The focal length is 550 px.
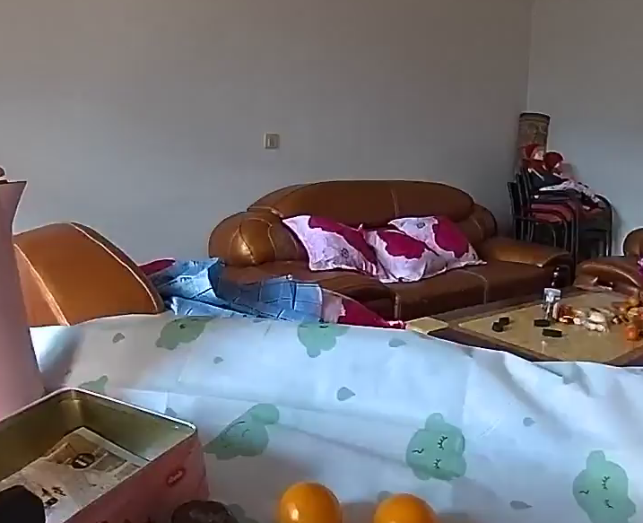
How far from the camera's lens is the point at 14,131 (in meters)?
2.225

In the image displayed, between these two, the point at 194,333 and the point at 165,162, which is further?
the point at 165,162

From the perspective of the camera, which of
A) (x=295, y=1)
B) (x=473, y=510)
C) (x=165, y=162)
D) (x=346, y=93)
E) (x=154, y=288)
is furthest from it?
(x=346, y=93)

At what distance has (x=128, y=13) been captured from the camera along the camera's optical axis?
247.2 cm

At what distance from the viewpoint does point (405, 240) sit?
293.2 cm

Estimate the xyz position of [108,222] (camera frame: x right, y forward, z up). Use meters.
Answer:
(-1.034, 2.570, 0.242)

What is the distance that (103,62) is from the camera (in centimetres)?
244.6

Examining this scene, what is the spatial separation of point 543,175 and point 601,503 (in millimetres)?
4136

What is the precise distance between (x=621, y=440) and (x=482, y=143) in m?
4.147

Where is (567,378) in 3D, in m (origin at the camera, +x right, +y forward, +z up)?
(0.185, 0.379, -0.082)

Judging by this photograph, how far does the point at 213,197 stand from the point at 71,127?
2.862ft

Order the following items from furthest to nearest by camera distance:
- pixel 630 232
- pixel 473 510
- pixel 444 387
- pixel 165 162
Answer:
pixel 630 232, pixel 165 162, pixel 444 387, pixel 473 510

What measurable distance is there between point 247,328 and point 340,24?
319.7 centimetres

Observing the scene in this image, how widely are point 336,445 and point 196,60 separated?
9.034ft

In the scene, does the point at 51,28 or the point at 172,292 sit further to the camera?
the point at 51,28

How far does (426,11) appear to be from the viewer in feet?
12.068

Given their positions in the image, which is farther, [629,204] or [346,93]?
[629,204]

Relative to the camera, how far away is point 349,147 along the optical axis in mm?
3423

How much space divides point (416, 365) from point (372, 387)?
0.038 metres

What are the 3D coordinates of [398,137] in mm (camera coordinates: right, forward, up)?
(490, 3672, 855)

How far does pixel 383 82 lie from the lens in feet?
11.609

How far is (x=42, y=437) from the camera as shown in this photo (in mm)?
374

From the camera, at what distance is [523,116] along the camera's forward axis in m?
4.515
